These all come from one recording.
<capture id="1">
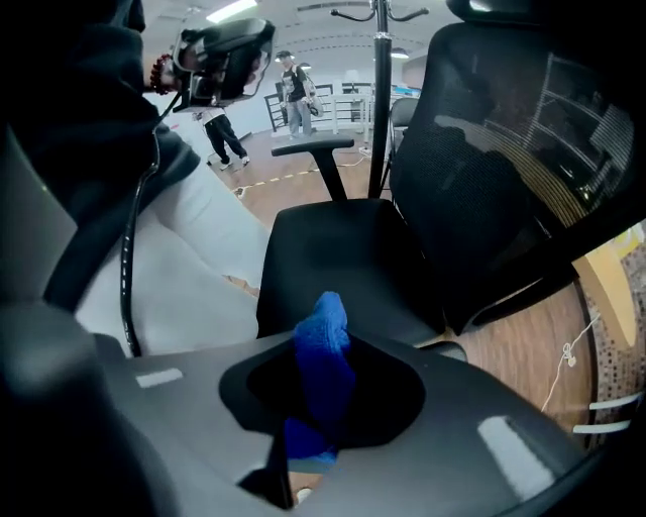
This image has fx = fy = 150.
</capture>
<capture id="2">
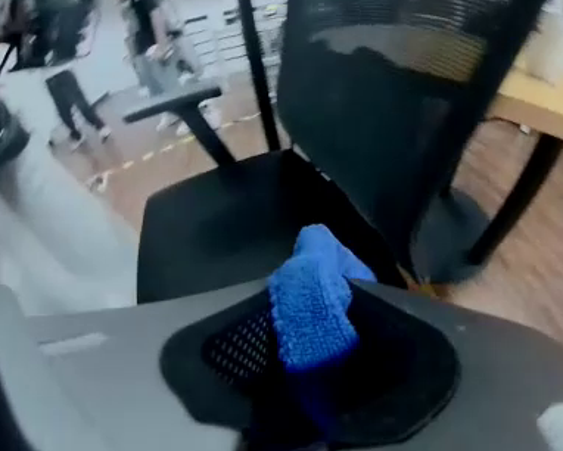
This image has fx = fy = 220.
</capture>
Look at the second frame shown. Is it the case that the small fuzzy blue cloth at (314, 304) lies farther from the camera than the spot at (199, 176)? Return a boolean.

false

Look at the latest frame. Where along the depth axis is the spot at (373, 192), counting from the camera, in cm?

27.9

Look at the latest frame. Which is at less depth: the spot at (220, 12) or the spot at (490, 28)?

spot at (490, 28)

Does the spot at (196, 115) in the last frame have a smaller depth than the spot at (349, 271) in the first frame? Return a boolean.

false

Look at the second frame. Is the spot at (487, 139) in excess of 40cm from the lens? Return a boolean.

true

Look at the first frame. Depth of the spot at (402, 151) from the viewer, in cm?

35.3

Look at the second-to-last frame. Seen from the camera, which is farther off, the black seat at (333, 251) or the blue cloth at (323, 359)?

black seat

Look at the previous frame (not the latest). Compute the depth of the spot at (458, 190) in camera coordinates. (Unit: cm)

21.2

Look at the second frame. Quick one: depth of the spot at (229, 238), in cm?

46.0

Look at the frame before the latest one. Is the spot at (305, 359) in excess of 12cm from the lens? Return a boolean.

false

